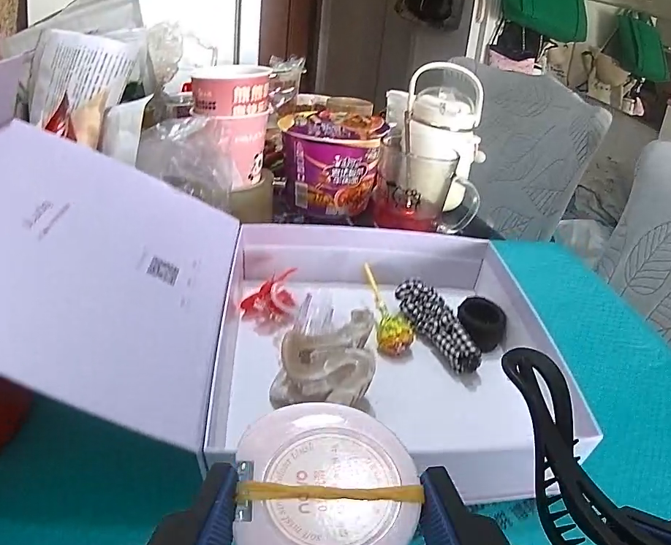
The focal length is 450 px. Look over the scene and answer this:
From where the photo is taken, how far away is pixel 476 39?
1728 mm

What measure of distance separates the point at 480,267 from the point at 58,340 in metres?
0.350

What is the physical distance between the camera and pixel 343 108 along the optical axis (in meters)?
0.793

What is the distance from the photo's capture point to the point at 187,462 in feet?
0.789

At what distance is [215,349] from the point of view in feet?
0.795

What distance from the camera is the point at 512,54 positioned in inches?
66.89

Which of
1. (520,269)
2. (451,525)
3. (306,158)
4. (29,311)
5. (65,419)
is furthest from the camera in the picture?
(306,158)

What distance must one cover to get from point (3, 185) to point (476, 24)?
6.503 feet

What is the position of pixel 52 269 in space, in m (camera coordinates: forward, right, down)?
(0.206, -0.150, -0.008)

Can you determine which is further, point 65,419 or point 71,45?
point 71,45

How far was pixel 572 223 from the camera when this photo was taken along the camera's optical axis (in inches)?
68.00

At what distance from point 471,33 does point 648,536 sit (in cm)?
205.2

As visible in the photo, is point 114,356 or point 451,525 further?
point 114,356

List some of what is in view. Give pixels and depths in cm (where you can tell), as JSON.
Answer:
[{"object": "white kettle", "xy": [441, 140], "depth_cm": 53.0}, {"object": "round white plastic container", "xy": [326, 498], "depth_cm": 10.2}, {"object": "box lid", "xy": [28, 294], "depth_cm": 18.5}, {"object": "noodle bowl", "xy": [333, 165], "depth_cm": 50.0}, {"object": "black hair tie", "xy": [482, 322]}, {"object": "lollipop", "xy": [394, 332], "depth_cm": 32.4}]

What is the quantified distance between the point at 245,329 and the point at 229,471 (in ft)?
0.793

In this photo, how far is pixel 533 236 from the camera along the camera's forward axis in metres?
0.738

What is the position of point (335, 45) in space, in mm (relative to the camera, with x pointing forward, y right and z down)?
(3375, 14, -1890)

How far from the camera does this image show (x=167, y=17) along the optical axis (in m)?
0.797
